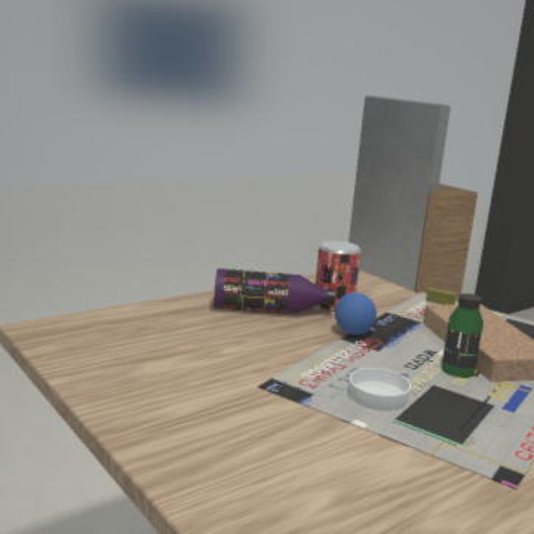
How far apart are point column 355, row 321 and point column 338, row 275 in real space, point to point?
About 0.13 metres
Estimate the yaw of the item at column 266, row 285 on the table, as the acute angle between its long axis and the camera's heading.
About 90 deg
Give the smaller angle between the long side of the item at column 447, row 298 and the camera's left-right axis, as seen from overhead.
About 25 deg
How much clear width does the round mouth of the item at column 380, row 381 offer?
About 0.08 metres
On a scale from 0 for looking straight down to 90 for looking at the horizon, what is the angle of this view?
About 73 deg
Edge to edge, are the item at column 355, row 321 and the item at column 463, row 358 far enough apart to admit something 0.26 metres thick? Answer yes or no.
No
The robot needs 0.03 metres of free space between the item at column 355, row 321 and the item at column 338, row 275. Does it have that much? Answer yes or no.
Yes
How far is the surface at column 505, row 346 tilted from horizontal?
About 0 deg
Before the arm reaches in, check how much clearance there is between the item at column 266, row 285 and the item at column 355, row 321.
About 0.03 metres
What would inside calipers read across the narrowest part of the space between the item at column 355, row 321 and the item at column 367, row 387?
About 0.14 metres
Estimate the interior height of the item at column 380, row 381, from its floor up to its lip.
About 0.02 metres
